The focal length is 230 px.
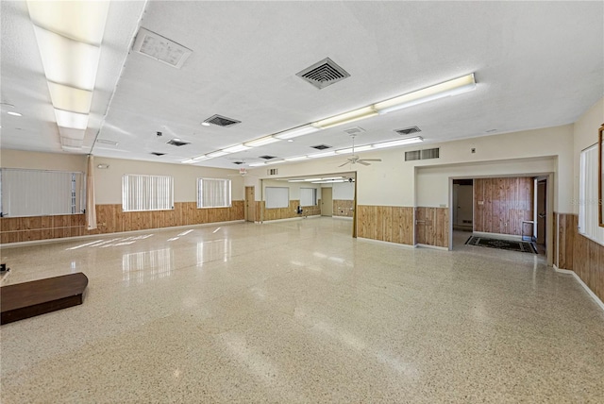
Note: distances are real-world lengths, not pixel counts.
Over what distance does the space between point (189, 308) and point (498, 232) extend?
9.67 meters

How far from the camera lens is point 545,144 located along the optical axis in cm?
443

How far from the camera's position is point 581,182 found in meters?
3.80

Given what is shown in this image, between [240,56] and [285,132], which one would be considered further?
[285,132]

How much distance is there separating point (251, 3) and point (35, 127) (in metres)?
5.47

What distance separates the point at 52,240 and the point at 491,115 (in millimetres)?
11564

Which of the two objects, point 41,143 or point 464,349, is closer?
point 464,349

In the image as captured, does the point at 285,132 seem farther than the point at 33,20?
Yes

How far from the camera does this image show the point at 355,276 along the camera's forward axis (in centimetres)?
411

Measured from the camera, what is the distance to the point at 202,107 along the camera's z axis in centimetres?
340

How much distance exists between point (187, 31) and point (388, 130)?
12.9ft

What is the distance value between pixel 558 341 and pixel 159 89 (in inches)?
205

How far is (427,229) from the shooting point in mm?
6414

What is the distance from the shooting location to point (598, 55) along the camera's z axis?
7.02ft

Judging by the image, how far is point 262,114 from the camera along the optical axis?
146 inches

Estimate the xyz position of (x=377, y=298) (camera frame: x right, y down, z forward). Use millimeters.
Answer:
(1061, 1368, 3207)

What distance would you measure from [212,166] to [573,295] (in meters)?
11.1

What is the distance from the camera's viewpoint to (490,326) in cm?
254

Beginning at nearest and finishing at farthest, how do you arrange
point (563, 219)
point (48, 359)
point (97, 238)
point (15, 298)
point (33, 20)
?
point (33, 20)
point (48, 359)
point (15, 298)
point (563, 219)
point (97, 238)

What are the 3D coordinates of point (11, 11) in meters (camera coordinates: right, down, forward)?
(-2.05, -1.34, 1.60)

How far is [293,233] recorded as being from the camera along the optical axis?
340 inches

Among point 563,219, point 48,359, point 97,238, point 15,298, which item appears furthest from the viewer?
point 97,238

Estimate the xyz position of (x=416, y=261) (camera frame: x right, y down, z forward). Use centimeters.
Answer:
(253, 132, 500)
